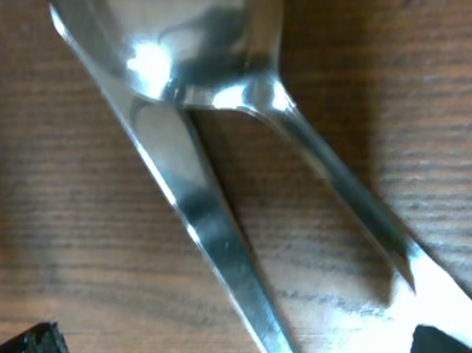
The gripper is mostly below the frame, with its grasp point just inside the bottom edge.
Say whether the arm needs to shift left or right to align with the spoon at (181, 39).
Left
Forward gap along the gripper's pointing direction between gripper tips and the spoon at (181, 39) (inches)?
Approx. 0.8 in
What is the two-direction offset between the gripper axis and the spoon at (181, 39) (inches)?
0.4 in to the left and 2.7 in up
